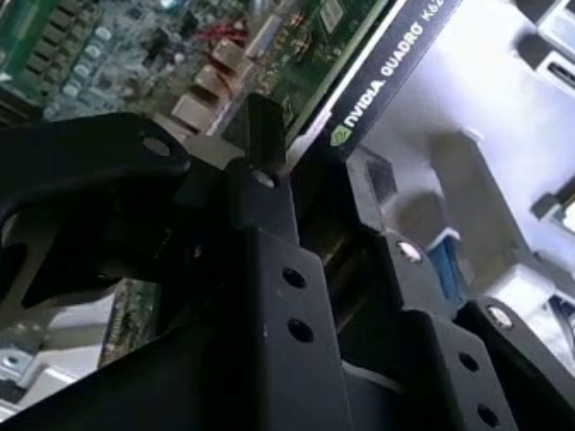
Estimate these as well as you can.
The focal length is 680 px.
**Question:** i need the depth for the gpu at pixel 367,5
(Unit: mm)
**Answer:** around 125 mm

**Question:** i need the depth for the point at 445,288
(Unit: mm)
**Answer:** around 398 mm

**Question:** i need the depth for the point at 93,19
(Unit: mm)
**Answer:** around 359 mm

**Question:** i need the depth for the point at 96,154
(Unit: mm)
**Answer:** around 95 mm

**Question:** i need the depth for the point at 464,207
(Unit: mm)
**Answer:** around 377 mm

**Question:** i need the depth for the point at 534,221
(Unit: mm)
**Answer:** around 458 mm

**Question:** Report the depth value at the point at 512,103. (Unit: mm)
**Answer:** around 411 mm

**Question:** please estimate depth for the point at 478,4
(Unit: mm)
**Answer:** around 377 mm

